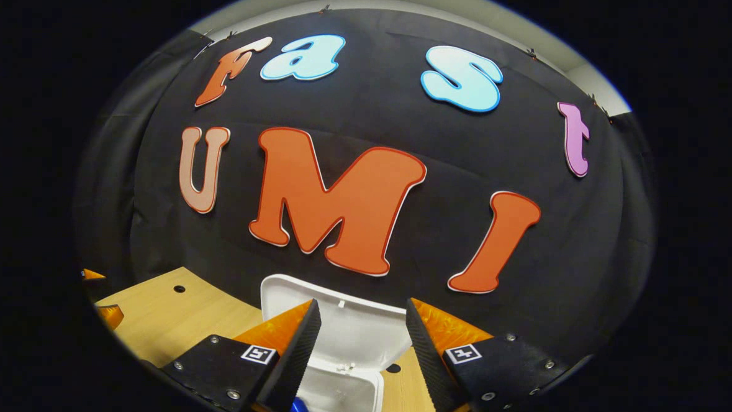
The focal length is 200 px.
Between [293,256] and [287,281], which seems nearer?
[287,281]

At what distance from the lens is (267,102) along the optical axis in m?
0.38

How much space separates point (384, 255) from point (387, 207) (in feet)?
0.39

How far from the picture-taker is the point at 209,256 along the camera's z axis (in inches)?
20.57

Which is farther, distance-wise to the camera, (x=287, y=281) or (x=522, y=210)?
(x=522, y=210)

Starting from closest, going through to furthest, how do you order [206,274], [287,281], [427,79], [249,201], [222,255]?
[287,281], [427,79], [249,201], [222,255], [206,274]

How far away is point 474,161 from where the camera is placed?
352mm

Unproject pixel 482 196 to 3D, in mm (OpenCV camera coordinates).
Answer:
(241, -27, 362)

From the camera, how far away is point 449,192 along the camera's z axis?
371 millimetres

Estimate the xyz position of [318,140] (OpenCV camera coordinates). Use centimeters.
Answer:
(-9.7, -15.5, 38.1)

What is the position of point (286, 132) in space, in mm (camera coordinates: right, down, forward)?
(-171, -184, 383)

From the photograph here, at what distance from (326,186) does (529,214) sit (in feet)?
1.55

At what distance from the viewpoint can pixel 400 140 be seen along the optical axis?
0.36 metres

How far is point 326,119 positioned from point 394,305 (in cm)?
51.9

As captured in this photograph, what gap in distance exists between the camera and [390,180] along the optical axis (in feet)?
1.24

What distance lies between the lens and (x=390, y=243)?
0.41 metres

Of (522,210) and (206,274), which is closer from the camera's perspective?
(522,210)

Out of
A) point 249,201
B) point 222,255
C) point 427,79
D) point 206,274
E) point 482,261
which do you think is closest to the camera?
point 427,79

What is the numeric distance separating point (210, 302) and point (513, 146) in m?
1.09

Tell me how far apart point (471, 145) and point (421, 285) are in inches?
14.60

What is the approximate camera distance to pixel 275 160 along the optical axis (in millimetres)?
398

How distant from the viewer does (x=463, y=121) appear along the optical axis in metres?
0.34

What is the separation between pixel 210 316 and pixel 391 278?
65.8 centimetres
